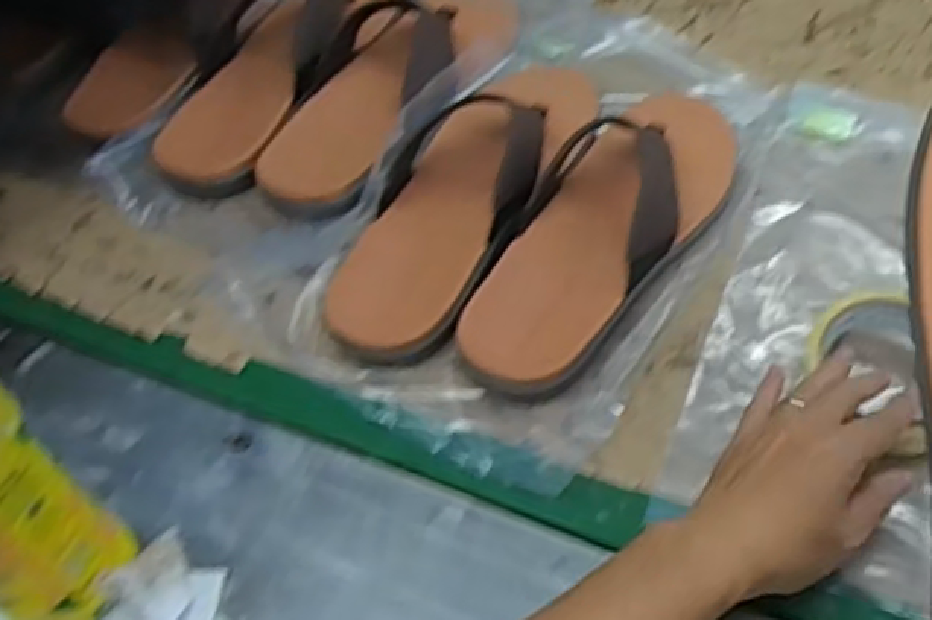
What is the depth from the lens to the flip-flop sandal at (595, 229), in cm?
59.8
